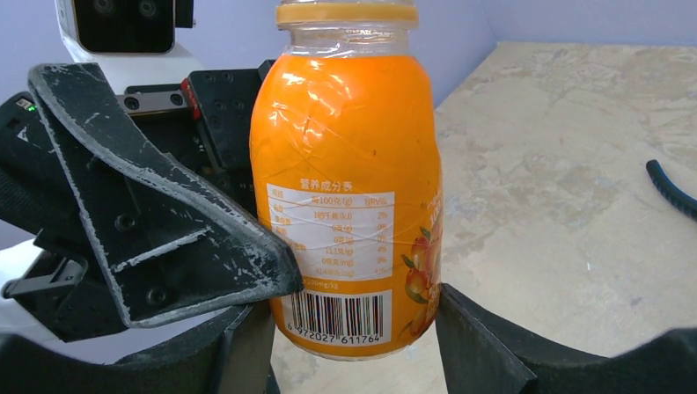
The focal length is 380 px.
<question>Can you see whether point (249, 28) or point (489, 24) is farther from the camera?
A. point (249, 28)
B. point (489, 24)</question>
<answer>B. point (489, 24)</answer>
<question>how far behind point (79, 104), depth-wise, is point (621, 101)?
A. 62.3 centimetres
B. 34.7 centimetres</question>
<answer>B. 34.7 centimetres</answer>
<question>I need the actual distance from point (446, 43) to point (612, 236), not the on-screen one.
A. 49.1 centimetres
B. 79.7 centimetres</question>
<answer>A. 49.1 centimetres</answer>
